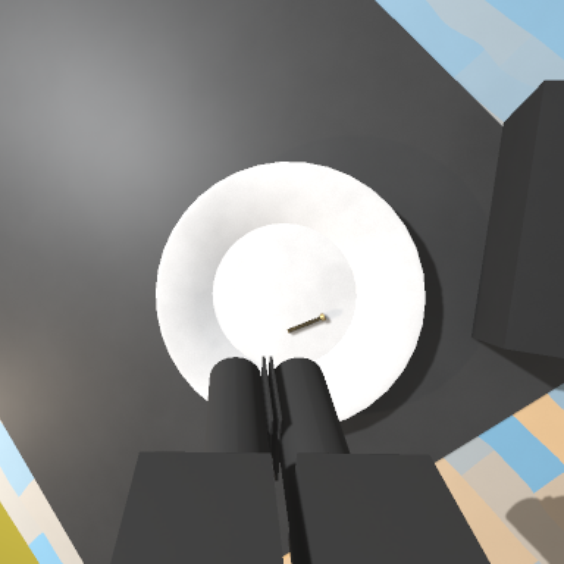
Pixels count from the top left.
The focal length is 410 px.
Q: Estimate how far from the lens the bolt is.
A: 243 mm
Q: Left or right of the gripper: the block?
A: right
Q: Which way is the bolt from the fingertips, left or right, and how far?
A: right by 36 mm
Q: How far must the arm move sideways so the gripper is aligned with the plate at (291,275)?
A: right by 28 mm
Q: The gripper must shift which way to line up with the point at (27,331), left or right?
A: left
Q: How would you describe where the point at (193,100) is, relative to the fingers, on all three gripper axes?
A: left by 35 mm, up by 70 mm, forward by 210 mm
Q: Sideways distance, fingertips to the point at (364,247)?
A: right by 67 mm
